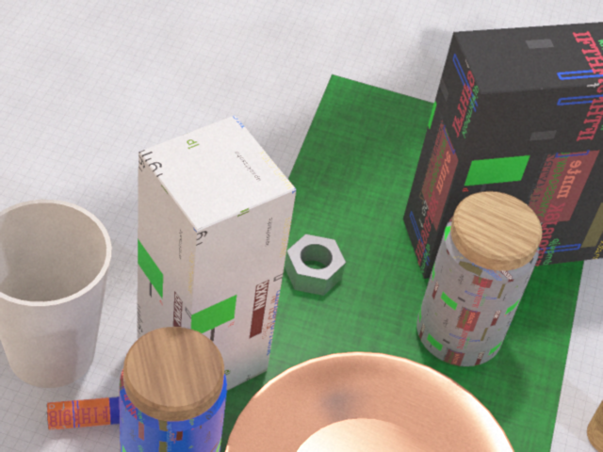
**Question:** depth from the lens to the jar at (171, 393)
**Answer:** 682 millimetres

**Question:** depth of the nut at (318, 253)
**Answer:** 916 millimetres

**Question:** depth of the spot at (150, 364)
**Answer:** 692 millimetres

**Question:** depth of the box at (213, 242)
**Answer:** 695 millimetres

